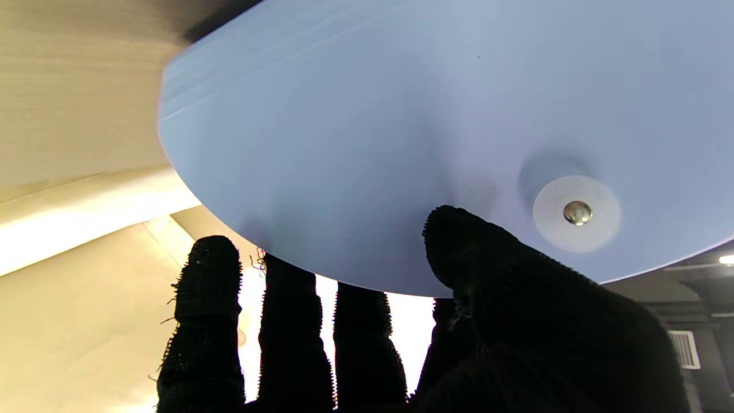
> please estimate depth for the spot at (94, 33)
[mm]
162 millimeters
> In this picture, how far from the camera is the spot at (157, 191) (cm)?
43.8 centimeters
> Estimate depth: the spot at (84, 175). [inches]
13.6 inches
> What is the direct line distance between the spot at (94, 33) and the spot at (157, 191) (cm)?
32.0 centimeters
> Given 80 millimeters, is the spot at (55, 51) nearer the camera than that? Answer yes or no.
no
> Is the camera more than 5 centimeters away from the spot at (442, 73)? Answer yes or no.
yes
